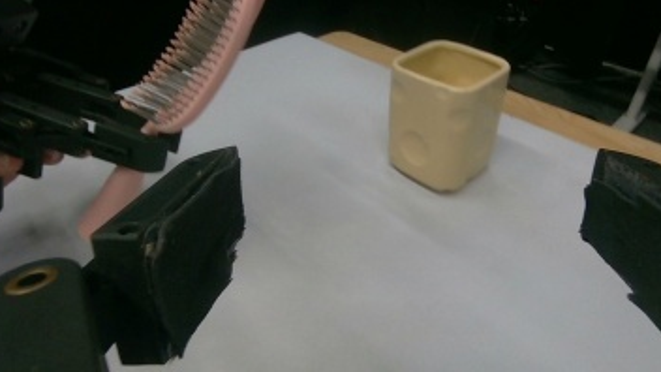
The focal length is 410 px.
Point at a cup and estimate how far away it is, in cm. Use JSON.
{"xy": [447, 115], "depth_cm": 31.9}
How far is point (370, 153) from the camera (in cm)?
42.3
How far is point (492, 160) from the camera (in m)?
0.415
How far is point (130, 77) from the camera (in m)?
1.184
